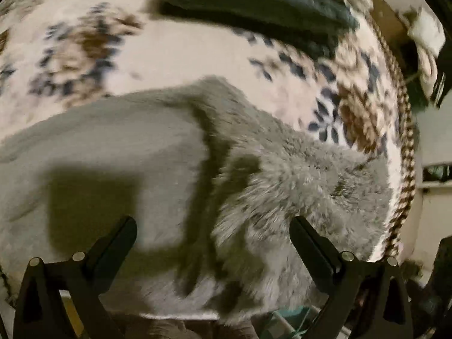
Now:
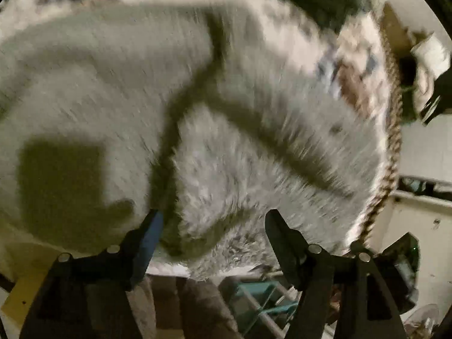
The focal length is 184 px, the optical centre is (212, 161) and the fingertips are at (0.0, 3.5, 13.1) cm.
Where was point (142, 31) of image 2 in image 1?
[134, 126]
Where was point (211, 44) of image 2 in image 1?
[201, 128]
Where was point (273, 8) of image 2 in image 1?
[261, 56]
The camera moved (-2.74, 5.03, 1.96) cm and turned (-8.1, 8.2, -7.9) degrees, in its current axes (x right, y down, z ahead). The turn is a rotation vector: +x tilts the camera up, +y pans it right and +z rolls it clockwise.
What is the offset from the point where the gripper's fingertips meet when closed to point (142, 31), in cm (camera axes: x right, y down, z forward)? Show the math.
In image 1: (134, 126)
Lens distortion: too large to triangulate
Depth ≈ 12.6 cm
Right of the camera ≈ -6.2 cm
Down from the camera ≈ -11.7 cm
From the fingertips = (right, down, depth) - fingertips = (-6.2, -11.7, 12.6) - (0.0, 3.5, 13.1) = (-6.2, -15.2, -0.5) cm
Is that point where the fingertips would close? no
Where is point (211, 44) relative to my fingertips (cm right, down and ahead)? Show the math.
In image 1: (201, 128)
Lens distortion: too large to triangulate
Depth ≈ 14.8 cm
Right of the camera ≈ -0.1 cm
Down from the camera ≈ -11.1 cm
From the fingertips = (right, down, depth) - fingertips = (-0.1, -11.1, 14.8) - (0.0, 3.5, 13.1) = (-0.1, -14.6, 1.7) cm
Is that point where the fingertips would close? no
